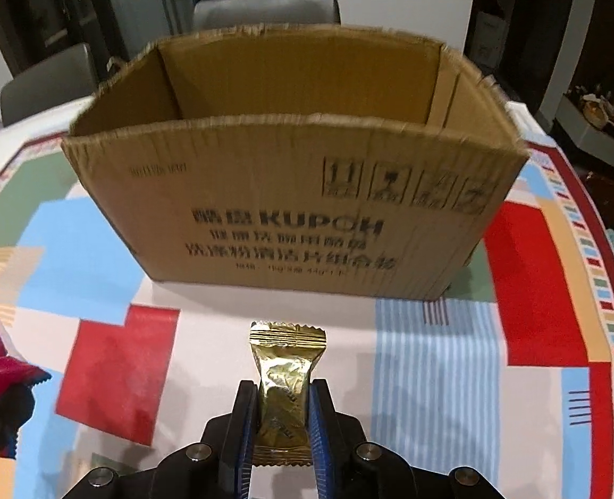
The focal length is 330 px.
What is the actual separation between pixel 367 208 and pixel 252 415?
10.8 centimetres

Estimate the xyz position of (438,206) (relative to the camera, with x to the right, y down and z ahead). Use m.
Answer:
(0.064, -0.022, 0.150)

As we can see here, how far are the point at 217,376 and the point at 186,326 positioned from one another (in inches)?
1.80

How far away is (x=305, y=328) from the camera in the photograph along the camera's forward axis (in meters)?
0.123

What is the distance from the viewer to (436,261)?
18.8cm

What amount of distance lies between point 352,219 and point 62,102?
0.843 meters

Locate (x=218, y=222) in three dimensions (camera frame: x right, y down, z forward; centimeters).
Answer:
(-4.8, -1.5, 17.7)

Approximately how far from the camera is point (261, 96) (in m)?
0.256

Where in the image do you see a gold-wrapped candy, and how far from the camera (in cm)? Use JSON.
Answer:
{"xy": [284, 387], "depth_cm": 10.8}

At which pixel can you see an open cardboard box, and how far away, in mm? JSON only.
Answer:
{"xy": [293, 206], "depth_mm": 161}

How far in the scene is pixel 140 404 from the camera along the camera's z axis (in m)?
0.188

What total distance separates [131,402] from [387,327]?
19.2 cm

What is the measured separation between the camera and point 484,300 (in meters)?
0.238

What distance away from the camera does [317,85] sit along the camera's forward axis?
0.244 meters

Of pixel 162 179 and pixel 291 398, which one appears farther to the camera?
pixel 162 179

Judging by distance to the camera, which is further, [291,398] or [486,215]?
[486,215]

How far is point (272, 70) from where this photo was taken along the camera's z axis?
0.234m

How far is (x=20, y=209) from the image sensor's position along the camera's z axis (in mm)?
328

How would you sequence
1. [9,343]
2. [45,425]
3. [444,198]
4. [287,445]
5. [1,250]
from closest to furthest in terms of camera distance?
[287,445], [444,198], [45,425], [9,343], [1,250]
